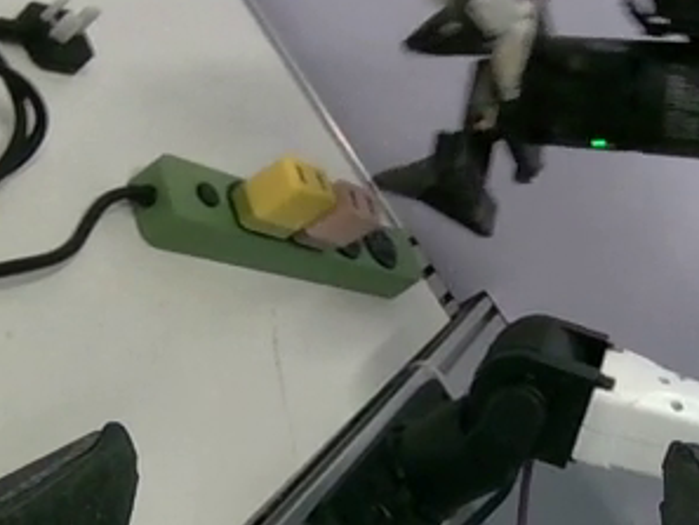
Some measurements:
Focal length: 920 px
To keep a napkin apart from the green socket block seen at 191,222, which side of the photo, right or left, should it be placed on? right
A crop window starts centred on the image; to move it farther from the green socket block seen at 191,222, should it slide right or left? right
